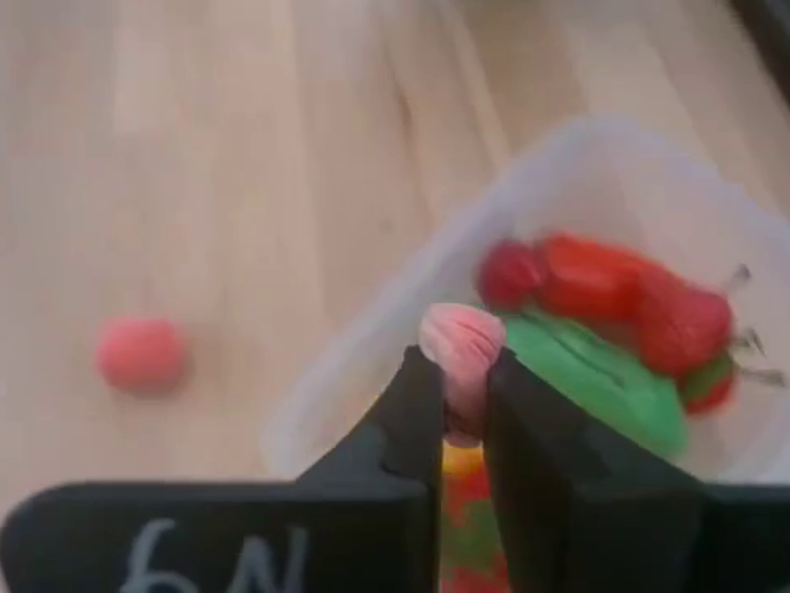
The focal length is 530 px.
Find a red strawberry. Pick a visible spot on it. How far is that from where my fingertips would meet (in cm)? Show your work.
Where the fingertips would meet: pixel (449, 385), depth ≈ 10.9 cm
Red strawberry: pixel (512, 274), depth ≈ 18.4 cm
Ahead = object depth − fingertip depth = 18.4 − 10.9 = 7.5 cm
Right of the fingertips ≈ 2.9 cm
Down from the fingertips ≈ -2.6 cm
Straight-line distance = √(ahead² + right² + down²) = √(7.5² + 2.9² + (-2.6)²) = 8.5 cm
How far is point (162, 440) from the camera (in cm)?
19.8
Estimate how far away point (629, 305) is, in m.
0.18
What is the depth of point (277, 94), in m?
0.27
